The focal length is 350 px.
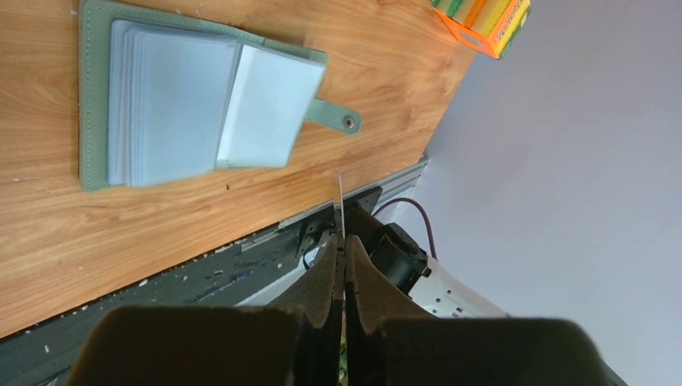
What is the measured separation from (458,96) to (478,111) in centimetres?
5.1

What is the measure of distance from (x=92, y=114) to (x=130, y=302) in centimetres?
17.9

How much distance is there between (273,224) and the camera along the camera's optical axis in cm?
40.3

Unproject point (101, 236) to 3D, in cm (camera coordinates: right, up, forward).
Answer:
(-16.5, -2.7, 23.1)

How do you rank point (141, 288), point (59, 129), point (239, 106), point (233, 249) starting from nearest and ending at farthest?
point (59, 129) < point (239, 106) < point (141, 288) < point (233, 249)

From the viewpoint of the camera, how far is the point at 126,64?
172mm

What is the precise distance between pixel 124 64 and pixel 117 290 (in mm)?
186

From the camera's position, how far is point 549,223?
0.653 m

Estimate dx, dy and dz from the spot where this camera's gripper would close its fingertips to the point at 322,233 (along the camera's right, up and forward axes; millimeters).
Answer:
(-34, -35, 348)

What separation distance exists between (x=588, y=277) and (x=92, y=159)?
75.5cm

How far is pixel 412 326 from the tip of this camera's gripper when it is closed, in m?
0.118

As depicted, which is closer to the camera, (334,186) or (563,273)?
(334,186)

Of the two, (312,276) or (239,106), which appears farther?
(239,106)

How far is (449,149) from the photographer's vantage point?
0.731 metres

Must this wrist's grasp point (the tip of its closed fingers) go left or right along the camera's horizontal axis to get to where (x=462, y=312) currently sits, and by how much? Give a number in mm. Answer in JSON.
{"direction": "right", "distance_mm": 151}

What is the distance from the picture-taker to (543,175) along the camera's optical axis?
0.638m

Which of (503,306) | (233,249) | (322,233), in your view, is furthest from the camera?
(503,306)

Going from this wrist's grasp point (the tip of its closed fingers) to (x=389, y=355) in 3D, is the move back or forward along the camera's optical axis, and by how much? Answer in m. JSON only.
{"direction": "back", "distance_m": 0.116}

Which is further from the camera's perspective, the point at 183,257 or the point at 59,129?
the point at 183,257

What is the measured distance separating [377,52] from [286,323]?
36.7cm

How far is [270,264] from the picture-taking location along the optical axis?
444 mm

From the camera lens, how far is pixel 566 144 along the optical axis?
602 millimetres

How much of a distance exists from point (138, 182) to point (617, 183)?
68.3cm

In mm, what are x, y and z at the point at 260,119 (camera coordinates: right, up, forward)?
(-64, 57, 257)

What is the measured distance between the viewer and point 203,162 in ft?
0.803

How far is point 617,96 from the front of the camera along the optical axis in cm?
54.3

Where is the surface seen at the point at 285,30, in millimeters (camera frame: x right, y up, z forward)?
(-45, 120, 250)
